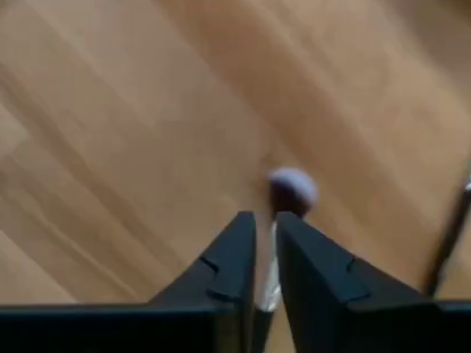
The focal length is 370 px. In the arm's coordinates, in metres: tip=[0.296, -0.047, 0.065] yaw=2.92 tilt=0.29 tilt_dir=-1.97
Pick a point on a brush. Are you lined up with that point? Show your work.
Brush: at (291, 191)
Going straight down, the gripper lands at: (247, 187)
Error right in the picture ≈ 0.023 m
Error up in the picture ≈ -0.003 m
Picture right, in the arm's axes = (cos(yaw), sin(yaw)) = (cos(2.92), sin(2.92)) = (-0.976, 0.220)
Picture up, in the arm's axes = (-sin(yaw), cos(yaw)) = (-0.220, -0.976)
Move = error right · picture right + error up · picture up = 0.023 · (-0.976, 0.220) + (-0.003) · (-0.220, -0.976) = (-0.022, 0.008) m
Target = tip + move = (0.296, -0.047) + (-0.022, 0.008) = (0.274, -0.039) m
Distance to move = √((-0.022)² + 0.008²) = 0.023 m
Lined up (within 0.02 m)? 0.023 ≥ 0.02, so no
